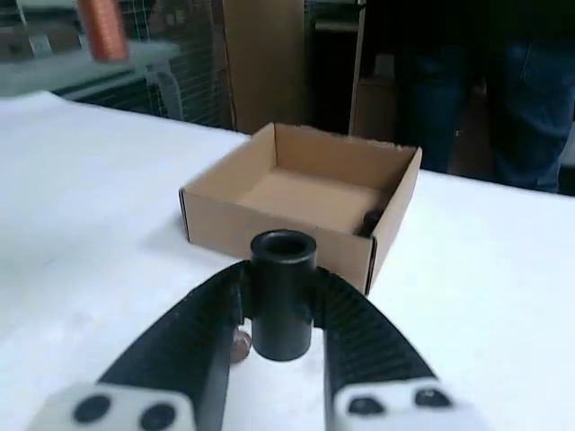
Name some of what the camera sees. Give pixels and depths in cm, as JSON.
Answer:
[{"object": "black sleeve", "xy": [282, 301], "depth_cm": 12.4}]

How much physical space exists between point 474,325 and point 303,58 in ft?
4.46

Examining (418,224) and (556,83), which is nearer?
(418,224)

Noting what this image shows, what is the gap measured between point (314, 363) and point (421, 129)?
806 mm

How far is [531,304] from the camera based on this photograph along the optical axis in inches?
11.05

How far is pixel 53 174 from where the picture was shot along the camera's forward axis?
43.5 cm

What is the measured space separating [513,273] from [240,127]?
1.10 meters

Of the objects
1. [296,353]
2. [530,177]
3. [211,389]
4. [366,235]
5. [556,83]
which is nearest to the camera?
[211,389]

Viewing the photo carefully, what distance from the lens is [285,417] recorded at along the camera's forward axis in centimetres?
20.9

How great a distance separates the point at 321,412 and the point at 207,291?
13.0 centimetres

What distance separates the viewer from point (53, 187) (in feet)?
1.35

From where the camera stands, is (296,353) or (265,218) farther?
(265,218)

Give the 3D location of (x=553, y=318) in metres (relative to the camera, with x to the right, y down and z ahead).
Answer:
(0.171, 0.068, 0.270)

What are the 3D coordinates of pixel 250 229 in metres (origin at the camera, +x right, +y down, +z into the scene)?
(-0.034, 0.010, 0.296)

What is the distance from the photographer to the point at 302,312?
12.9 cm

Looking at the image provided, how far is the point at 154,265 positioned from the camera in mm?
310

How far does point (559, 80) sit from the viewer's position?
800mm

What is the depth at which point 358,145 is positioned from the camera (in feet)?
1.30
